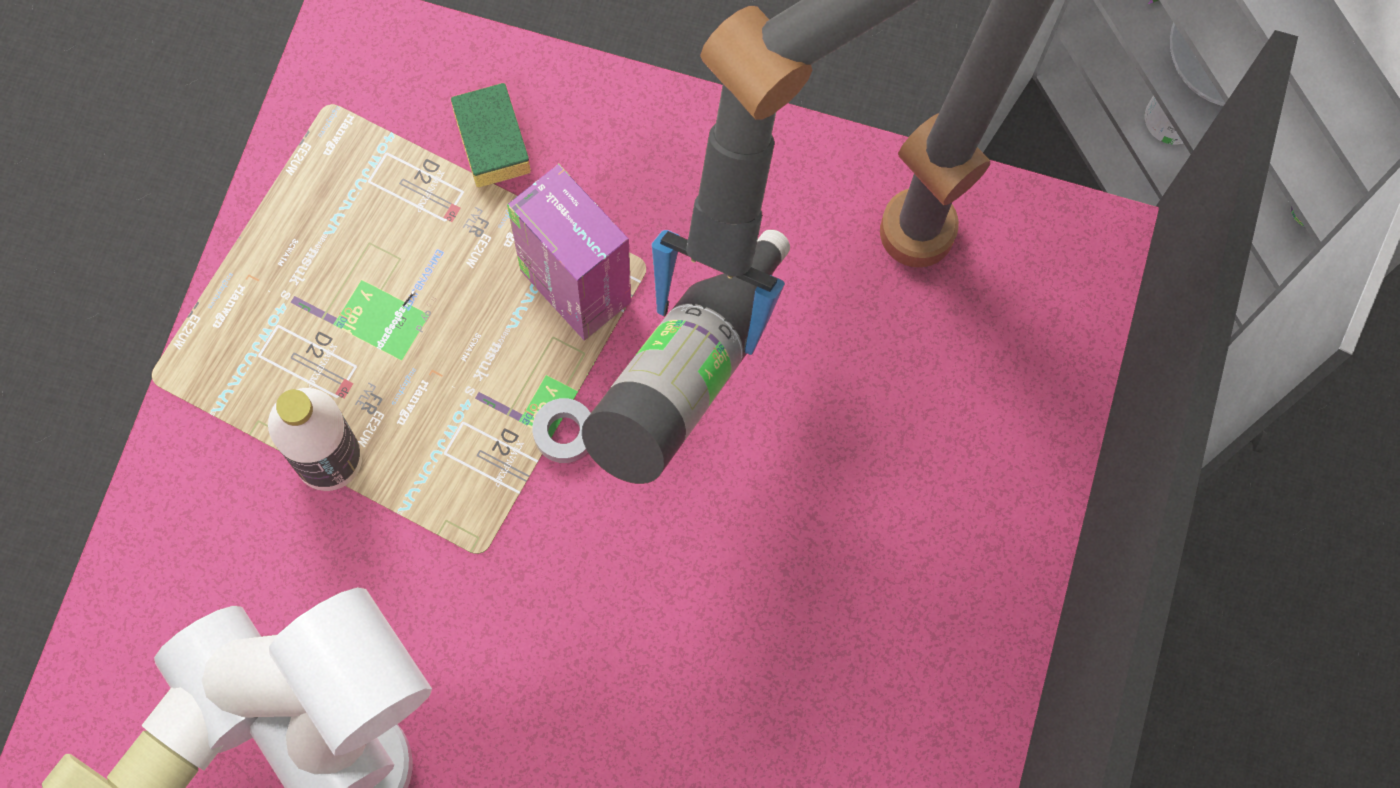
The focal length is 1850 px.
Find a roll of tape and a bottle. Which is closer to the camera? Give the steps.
Roll of tape: pixel (545, 422), depth: about 178.4 cm
Bottle: pixel (677, 373), depth: about 152.2 cm
Compare the depths: 152.2 < 178.4
Closer to the camera: bottle
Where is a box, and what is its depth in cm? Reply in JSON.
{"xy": [571, 251], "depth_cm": 167.0}
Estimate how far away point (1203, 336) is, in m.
1.469
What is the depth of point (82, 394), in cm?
261.6
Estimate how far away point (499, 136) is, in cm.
185.0
